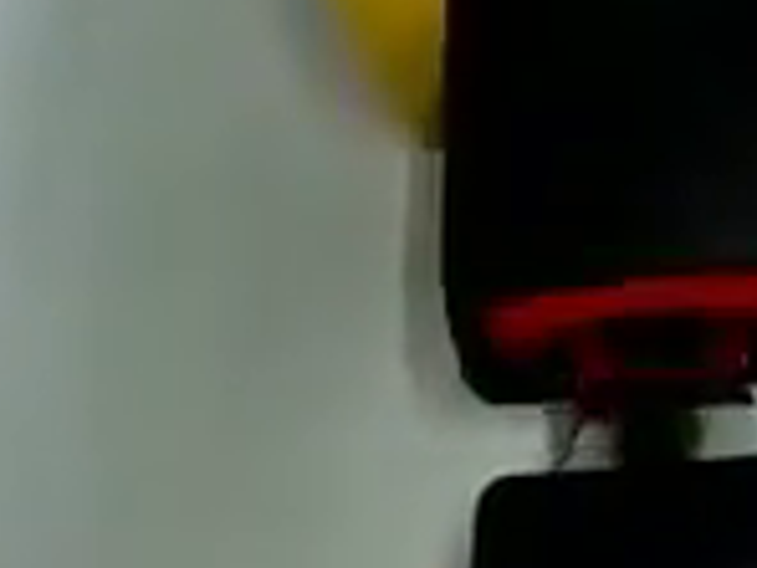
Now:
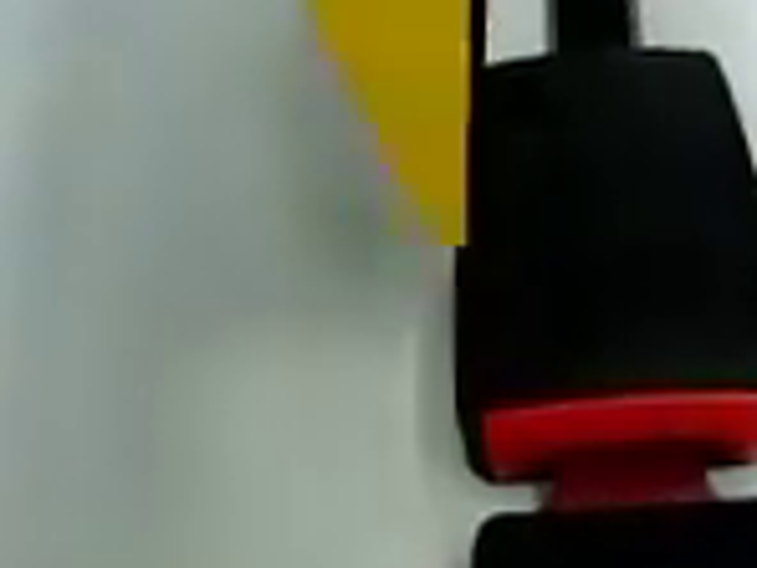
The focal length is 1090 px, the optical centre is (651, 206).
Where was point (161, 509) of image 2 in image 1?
[140, 443]
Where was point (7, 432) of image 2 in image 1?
out of view
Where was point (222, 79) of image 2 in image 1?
out of view
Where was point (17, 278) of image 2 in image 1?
out of view
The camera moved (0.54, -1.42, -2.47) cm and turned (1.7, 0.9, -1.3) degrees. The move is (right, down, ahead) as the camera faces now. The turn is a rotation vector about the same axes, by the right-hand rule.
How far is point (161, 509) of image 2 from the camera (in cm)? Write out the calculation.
Same point in image 1: (140, 443)
Lens distortion: too large to triangulate
Estimated depth ≈ 16.8 cm
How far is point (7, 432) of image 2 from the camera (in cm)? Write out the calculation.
Same point in image 1: out of view, so can't triangulate
Estimated depth ≈ 17.3 cm
